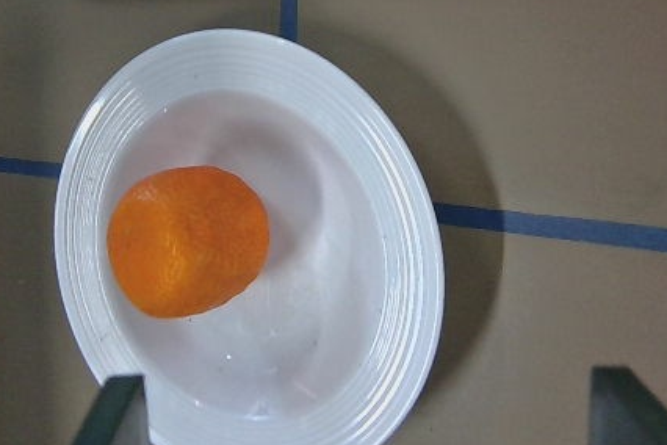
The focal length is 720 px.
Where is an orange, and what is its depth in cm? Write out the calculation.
Position in the image: (187, 238)
Edge pixels: (111, 265), (265, 213)
Span in the image = √((265 − 111)² + (265 − 213)²) = 163 px
True span ≈ 7.7 cm
Depth = focal length × true span ÷ span in the image = 720 × 7.7 ÷ 163 = 34.0 cm
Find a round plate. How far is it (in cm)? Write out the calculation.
Position in the image: (277, 387)
Edge pixels: (102, 88), (397, 423)
Span in the image = √((397 − 102)² + (423 − 88)²) = 446 px
True span ≈ 22.2 cm
Depth = focal length × true span ÷ span in the image = 720 × 22.2 ÷ 446 = 35.8 cm
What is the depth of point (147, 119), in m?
0.38
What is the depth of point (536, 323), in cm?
32.2
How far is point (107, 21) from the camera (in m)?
0.42
